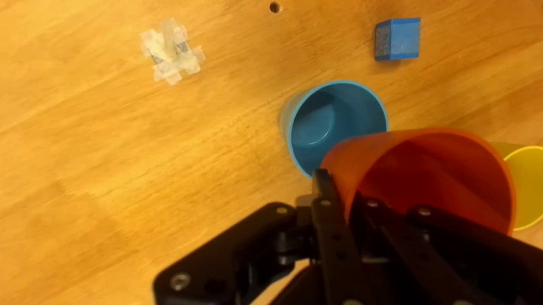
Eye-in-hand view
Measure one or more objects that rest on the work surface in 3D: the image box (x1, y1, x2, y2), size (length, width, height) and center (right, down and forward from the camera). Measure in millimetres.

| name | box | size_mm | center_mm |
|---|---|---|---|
| blue cube | [375, 18, 421, 61] | [34, 30, 30] | [113, -103, 287] |

